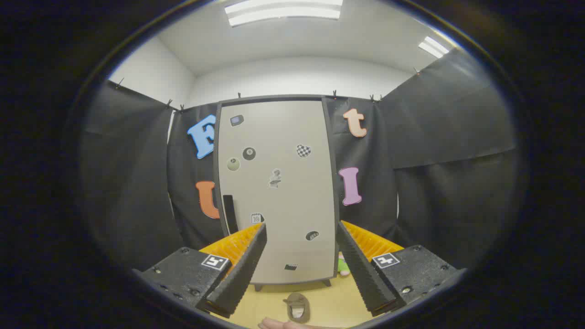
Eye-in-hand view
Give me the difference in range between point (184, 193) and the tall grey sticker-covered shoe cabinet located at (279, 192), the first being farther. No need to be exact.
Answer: Approximately 16 inches.
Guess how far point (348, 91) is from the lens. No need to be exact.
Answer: Estimated at 52 inches.
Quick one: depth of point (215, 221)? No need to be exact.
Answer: Roughly 33 inches from the viewpoint.
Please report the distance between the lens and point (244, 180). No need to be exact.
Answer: 17 inches, roughly.
